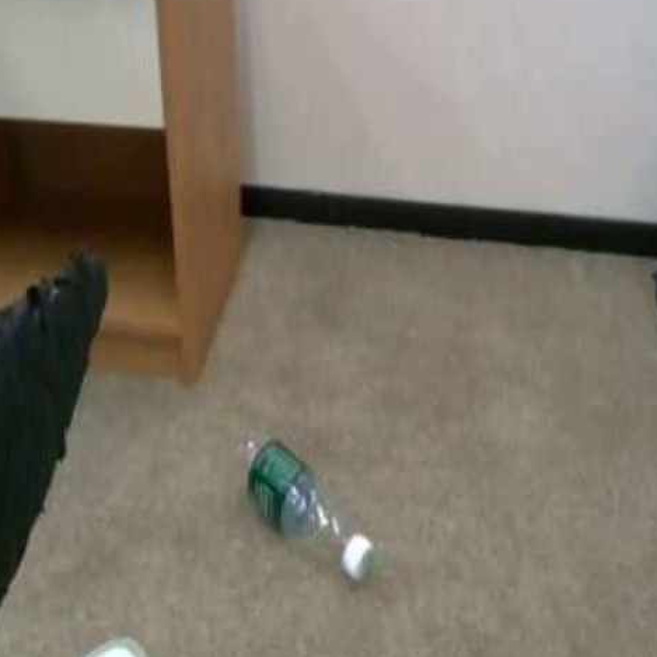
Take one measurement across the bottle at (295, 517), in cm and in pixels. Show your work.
True span ≈ 6.0 cm
Edges: (277, 533), (323, 495)
Span in the image = √((323 - 277)² + (533 - 495)²) = 60 px
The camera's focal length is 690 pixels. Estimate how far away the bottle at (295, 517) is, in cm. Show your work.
Depth = focal length × true span / span in the image = 690 × 6.0 / 60 = 69.0 cm
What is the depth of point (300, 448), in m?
0.841
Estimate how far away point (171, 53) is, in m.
0.748
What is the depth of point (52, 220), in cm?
108.6
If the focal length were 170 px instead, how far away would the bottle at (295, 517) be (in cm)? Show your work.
Depth = focal length × true span / span in the image = 170 × 6.0 / 60 = 17.0 cm
